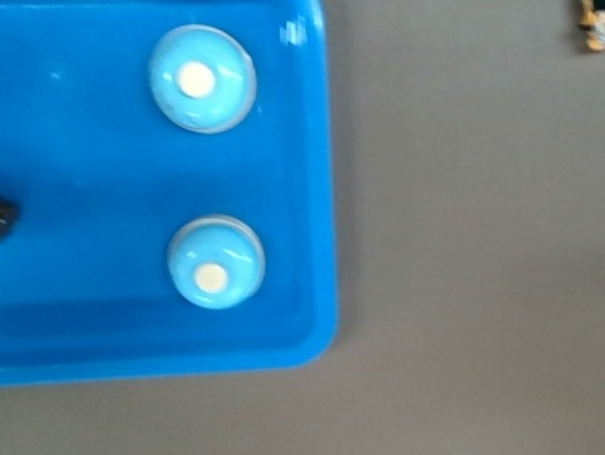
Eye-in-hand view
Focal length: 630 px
Operator: Give me the range from the camera to the point at (389,107). Measure in centimetres. Tell me briefly.
Robot: 42.9 centimeters from the camera.
Operator: which one closer to camera, the point at (193,55) or the tray at (91,353)? Tell me briefly.
Robot: The point at (193,55), I think.
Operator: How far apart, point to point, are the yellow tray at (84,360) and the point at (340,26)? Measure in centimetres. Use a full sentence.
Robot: I don't see the yellow tray anywhere in the frame.
